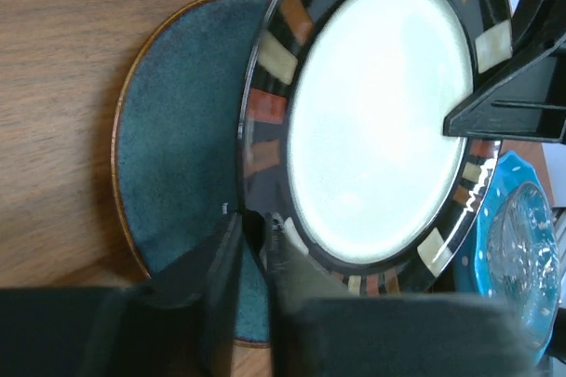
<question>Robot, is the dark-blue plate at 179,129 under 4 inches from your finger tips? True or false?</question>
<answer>true</answer>
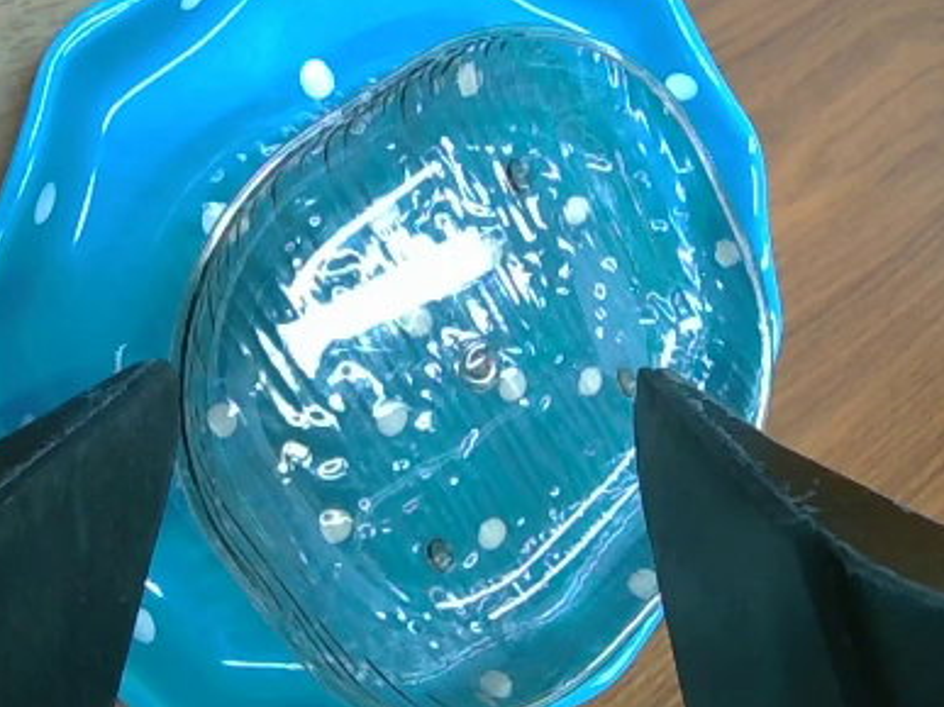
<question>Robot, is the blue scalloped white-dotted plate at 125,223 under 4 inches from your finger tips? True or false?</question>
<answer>true</answer>
